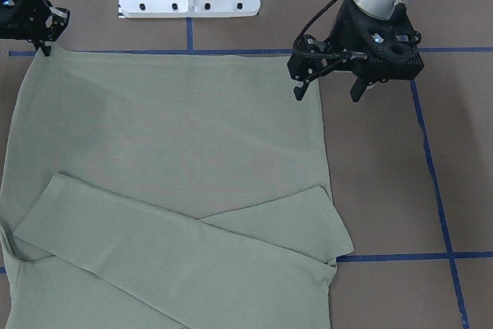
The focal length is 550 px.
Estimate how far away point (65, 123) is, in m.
0.926
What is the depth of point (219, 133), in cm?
92.6
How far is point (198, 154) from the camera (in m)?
0.914
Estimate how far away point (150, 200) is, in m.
0.876
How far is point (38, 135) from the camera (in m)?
0.912
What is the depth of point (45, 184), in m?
0.875
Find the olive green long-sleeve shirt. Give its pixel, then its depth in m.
(172, 247), 0.839 m
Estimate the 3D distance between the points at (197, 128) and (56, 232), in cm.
28.1
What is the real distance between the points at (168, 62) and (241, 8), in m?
0.182
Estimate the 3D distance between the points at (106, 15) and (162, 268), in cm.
50.3
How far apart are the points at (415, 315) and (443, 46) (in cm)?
52.1
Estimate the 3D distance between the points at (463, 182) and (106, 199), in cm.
58.7
